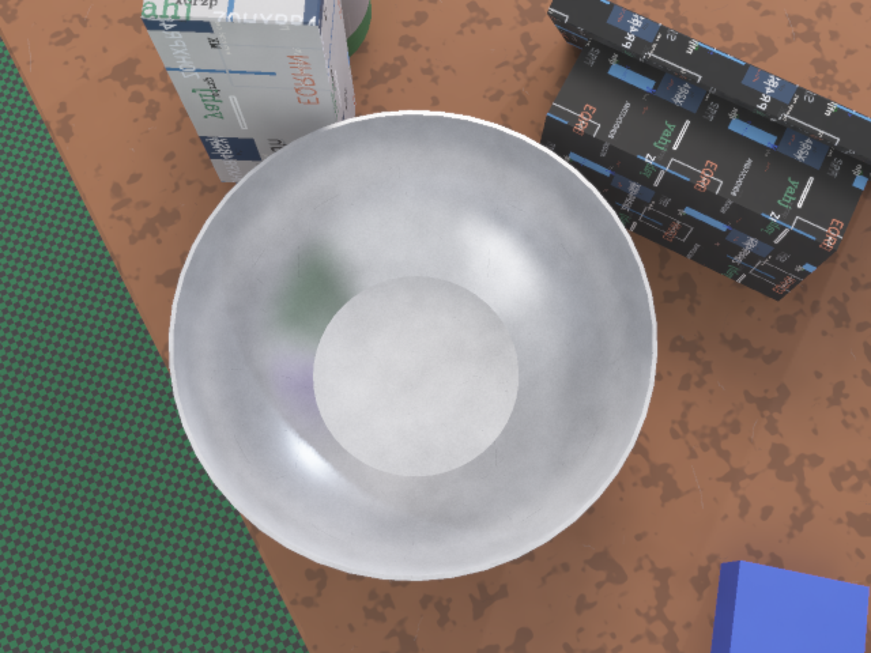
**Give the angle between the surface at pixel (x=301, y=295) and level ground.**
~37°

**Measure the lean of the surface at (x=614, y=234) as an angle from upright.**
~4°

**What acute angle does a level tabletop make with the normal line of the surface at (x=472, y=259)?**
~56°

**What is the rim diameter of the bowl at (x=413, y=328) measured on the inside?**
~168 mm

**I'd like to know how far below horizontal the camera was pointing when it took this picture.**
~74°

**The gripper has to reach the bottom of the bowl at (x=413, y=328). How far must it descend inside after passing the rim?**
~67 mm

